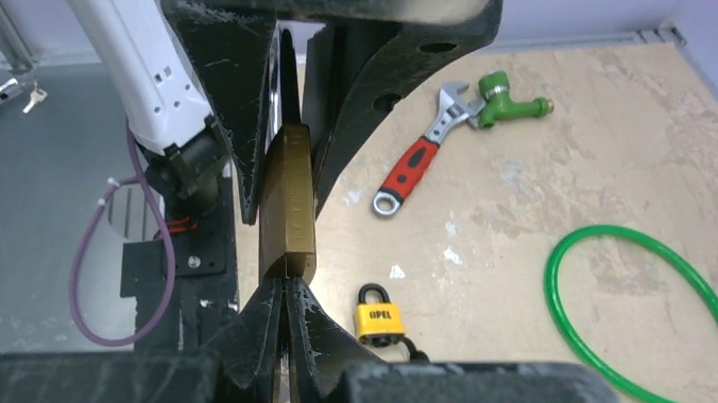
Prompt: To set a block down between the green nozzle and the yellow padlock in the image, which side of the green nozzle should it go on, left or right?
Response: Left.

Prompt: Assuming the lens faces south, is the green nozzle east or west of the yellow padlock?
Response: West.

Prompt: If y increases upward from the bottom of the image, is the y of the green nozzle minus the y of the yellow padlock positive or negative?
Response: Positive.

